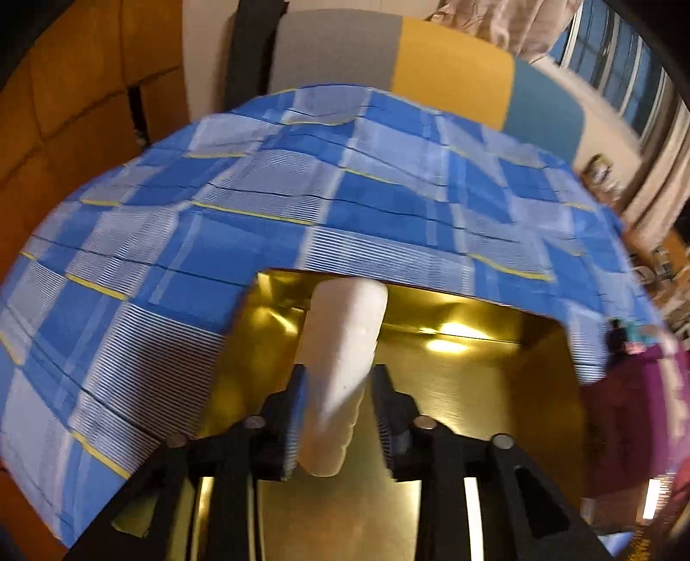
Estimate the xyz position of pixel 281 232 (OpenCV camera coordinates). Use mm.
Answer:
(-59, -71, 263)

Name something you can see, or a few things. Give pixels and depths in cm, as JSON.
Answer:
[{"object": "blue plaid cloth", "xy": [258, 194], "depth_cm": 31.1}, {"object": "white soft pack", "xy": [342, 345], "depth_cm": 11.1}, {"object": "shiny gold box", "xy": [474, 388], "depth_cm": 19.4}]

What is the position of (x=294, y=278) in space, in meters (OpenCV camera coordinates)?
(-0.032, -0.017, 0.190)

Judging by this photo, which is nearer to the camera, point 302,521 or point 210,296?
point 302,521

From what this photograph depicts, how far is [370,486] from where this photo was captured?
14.8cm

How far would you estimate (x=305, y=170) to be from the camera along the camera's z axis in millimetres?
348

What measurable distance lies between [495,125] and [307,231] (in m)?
0.791

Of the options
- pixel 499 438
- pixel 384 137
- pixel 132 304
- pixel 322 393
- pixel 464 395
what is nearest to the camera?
pixel 499 438

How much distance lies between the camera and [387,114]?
425 mm

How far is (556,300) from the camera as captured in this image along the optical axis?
259mm

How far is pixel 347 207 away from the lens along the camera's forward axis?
1.004 ft

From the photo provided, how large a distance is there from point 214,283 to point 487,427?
27.5 centimetres

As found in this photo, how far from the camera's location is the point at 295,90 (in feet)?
1.604

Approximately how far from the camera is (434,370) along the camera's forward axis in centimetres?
20.1

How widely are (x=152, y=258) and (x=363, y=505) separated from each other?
0.312 meters

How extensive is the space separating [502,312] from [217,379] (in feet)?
0.700

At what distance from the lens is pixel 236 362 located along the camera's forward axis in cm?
15.6

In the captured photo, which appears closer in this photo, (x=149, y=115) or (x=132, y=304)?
(x=132, y=304)
